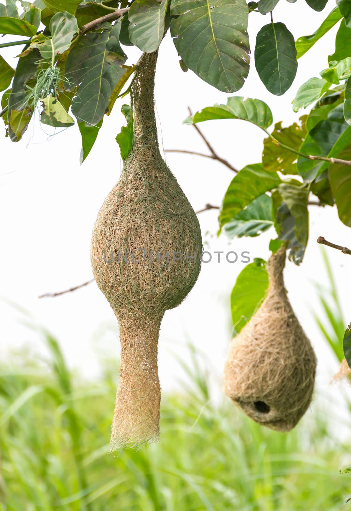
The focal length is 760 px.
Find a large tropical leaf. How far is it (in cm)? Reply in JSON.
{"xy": [95, 73], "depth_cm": 112.8}
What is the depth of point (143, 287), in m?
1.249
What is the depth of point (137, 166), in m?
1.286
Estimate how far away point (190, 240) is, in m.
1.283
